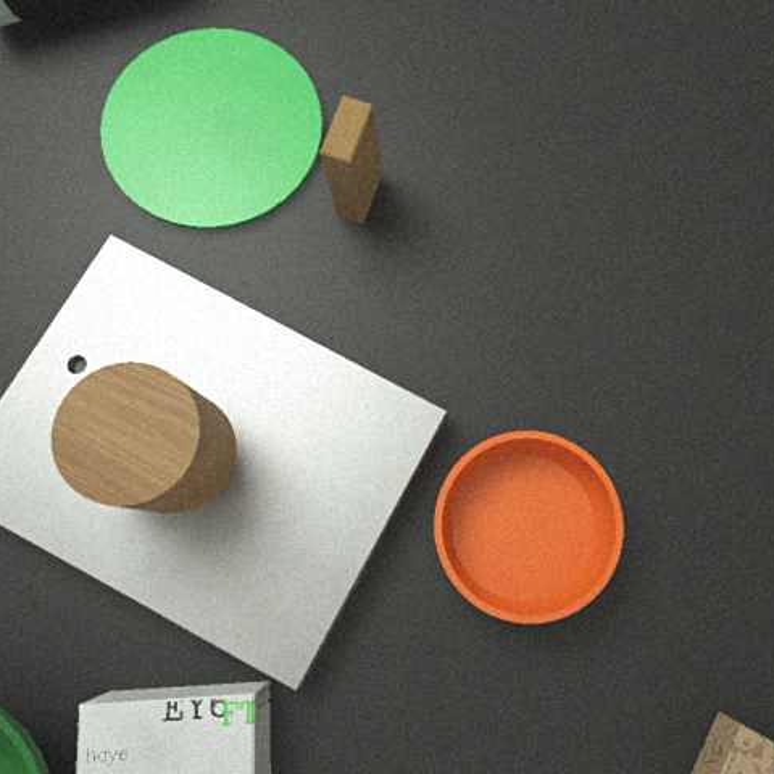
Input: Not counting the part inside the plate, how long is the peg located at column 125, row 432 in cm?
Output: 5.2
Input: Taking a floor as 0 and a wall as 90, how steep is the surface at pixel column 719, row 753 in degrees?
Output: 89
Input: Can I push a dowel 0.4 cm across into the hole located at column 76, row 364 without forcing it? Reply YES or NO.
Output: YES
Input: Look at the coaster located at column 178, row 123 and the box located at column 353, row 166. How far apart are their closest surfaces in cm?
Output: 1.9
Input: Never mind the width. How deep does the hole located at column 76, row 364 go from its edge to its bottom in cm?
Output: 0.8
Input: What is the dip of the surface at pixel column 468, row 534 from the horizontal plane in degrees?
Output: 0
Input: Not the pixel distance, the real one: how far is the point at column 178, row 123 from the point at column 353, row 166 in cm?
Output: 11.1
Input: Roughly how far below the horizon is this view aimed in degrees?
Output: 78
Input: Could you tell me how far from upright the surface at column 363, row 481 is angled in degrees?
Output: 90
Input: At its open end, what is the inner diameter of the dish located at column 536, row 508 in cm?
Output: 7.1
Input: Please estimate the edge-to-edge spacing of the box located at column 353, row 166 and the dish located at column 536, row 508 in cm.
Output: 11.9
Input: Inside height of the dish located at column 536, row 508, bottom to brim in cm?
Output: 1.9
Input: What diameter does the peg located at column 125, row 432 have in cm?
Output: 5.1
